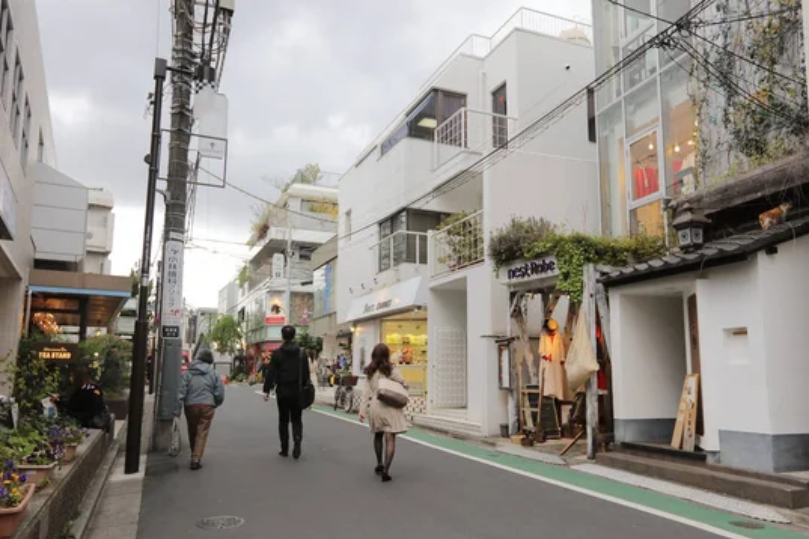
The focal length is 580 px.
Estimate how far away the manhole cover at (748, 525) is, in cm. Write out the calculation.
Opposite edges: (728, 523), (764, 527)
True size ~ 36.4 cm
Apparent size = sqrt((764 - 728)**2 + (527 - 523)**2) = 36 px
Distance = focal length * true size / apparent size = 580 * 36.4 / 36 = 586.4 cm
